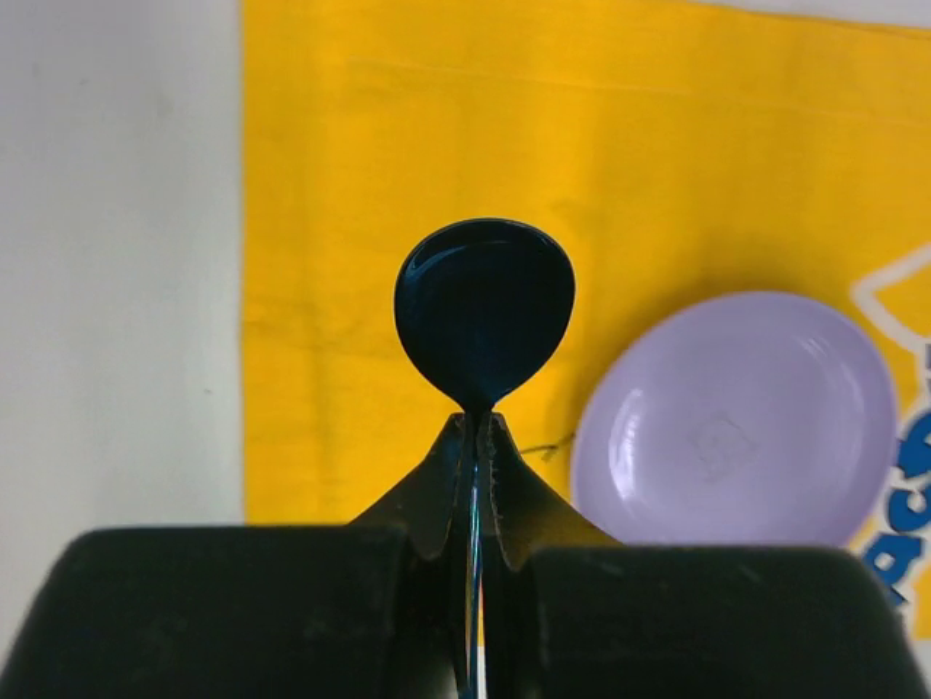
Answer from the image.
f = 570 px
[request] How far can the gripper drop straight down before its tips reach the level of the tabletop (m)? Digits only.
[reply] 0.169
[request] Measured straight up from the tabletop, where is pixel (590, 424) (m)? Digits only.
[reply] 0.019
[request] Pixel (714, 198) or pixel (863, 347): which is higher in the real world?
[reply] pixel (863, 347)
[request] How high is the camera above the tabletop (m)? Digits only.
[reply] 0.307
